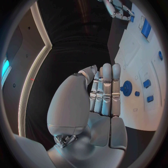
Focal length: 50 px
Query: Estimate the distance between the camera and the blue gear at 126,88.
Result: 16.3 cm
Query: Compare the depth of the point at 125,106 and the point at 57,59; which is closer to the camera?
Result: the point at 125,106
Query: From the camera, how far is the point at 51,48?
Result: 119.2 cm
Query: I need the actual distance from the blue gear at 126,88 to the point at 61,48, not the on-screen one.
Result: 149.4 cm
Query: Depth estimate for the point at 89,35, please.
Result: 86.5 cm
Query: what depth is the point at 45,47 at
Result: 103.5 cm
Query: Which has the larger depth value, the point at 106,47 or the point at 61,48?
Result: the point at 61,48
